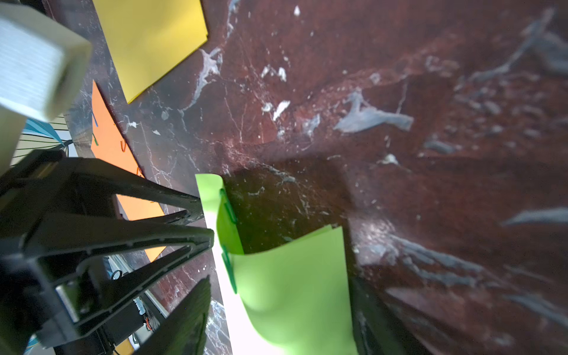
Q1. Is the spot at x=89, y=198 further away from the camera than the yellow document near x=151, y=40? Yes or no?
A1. No.

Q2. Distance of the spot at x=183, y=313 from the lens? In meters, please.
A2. 0.072m.

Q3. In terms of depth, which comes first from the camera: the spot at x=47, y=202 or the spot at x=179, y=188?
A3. The spot at x=47, y=202.

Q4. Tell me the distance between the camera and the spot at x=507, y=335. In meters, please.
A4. 0.066m.

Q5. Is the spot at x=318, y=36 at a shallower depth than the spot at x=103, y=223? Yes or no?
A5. Yes.

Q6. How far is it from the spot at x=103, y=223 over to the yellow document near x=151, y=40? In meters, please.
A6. 0.122m.

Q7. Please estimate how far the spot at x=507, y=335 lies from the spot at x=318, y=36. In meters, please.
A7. 0.116m.

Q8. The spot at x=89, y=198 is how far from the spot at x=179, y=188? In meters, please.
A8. 0.067m.

